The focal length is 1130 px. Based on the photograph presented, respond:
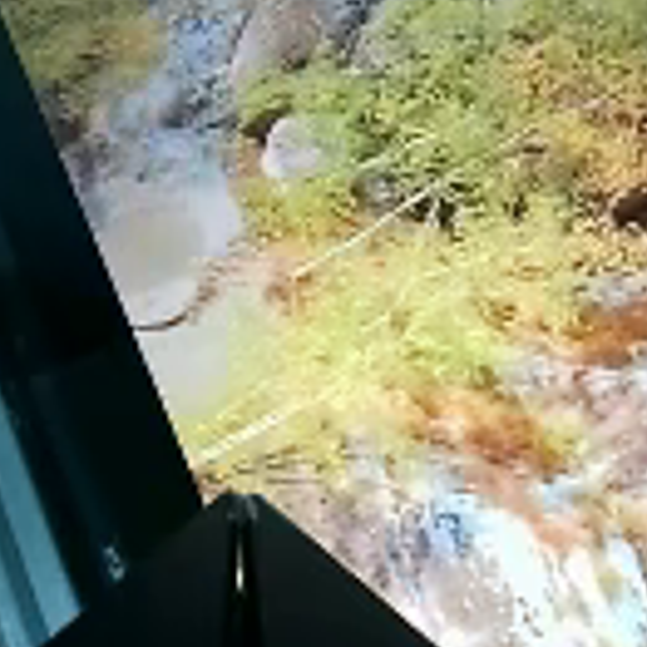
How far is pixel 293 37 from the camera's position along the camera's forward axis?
51.4 centimetres

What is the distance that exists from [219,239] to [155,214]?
3.4 centimetres

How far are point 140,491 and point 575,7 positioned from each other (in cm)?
27.0

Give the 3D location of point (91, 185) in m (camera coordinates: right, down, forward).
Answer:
(-0.105, -0.063, 0.510)

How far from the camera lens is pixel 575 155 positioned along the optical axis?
0.467 m

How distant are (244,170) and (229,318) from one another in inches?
2.71

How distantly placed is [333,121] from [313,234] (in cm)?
5.3

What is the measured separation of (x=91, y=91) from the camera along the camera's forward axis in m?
0.529

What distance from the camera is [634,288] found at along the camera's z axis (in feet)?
1.448

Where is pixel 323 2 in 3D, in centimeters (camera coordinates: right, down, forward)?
(-0.1, -14.3, 51.7)

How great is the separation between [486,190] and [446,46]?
70mm

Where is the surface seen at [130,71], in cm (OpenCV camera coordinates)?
(-8.9, -11.7, 52.8)

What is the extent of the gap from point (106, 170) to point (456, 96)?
15.8 cm

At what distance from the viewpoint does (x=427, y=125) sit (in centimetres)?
48.5

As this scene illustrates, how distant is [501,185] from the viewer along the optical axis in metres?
0.468

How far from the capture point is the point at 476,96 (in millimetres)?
485

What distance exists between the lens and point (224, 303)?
1.559 ft

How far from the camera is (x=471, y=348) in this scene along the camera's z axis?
447mm
